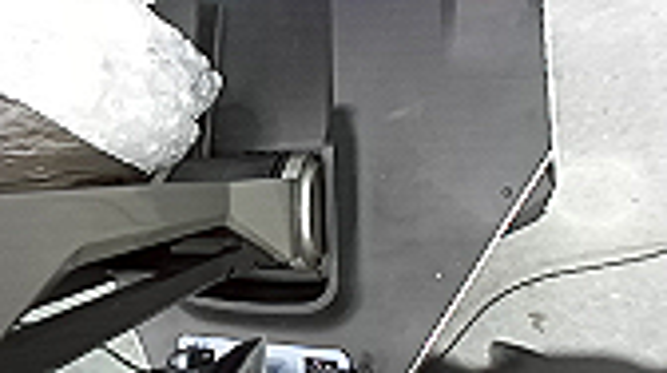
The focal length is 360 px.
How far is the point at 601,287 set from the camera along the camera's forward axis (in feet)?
1.972

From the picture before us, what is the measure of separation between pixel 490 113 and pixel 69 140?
41.7cm

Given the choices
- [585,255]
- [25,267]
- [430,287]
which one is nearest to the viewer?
[25,267]

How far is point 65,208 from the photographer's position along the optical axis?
14.5 cm

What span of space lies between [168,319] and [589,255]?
2.177 ft

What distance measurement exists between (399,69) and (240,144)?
0.228 meters

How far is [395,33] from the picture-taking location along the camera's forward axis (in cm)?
45.0

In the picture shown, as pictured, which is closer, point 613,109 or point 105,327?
point 105,327

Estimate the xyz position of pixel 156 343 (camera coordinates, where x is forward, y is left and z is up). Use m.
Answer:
(0.504, 0.247, -0.221)

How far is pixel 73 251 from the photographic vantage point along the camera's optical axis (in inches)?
5.67

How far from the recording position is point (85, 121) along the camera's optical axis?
28.0 cm

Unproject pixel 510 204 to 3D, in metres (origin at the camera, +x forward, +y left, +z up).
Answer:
(0.403, -0.199, -0.020)

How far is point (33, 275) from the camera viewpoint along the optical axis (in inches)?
5.14

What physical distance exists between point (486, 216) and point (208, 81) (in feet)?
1.117

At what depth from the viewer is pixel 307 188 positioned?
332 millimetres

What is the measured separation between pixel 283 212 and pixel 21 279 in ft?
0.638

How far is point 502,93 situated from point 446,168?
11.2 cm

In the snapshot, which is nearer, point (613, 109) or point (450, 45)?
point (450, 45)

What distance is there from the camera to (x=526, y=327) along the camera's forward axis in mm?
615

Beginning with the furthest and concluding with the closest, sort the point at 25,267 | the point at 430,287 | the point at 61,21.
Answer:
the point at 430,287, the point at 61,21, the point at 25,267

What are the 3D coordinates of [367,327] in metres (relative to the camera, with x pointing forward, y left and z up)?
(0.423, -0.041, -0.167)

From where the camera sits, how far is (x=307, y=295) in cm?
37.7

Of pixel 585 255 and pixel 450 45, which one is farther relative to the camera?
pixel 585 255
